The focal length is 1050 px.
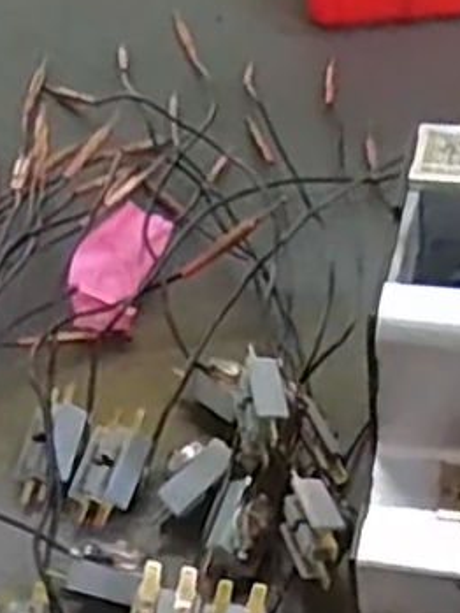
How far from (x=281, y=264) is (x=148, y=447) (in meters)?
0.146

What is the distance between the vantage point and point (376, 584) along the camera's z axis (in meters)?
0.388

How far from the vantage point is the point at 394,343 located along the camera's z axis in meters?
0.381

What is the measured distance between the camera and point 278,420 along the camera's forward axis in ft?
1.497

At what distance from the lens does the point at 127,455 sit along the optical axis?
494 millimetres

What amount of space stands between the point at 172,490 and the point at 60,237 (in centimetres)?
18.8

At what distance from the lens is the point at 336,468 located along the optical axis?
484 millimetres

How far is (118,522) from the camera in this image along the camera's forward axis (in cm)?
48.8

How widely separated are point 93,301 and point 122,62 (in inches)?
9.74

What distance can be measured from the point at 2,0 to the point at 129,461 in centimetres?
50.2

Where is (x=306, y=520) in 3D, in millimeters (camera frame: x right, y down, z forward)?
(31, 88, 430)

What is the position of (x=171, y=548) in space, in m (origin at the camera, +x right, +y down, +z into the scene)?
(-0.028, 0.113, 0.488)

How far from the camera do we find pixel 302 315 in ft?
1.890

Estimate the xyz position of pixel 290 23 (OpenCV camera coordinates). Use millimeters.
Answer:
(45, -197, 786)

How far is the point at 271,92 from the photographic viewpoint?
2.529 ft

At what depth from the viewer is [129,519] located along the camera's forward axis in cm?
49.0
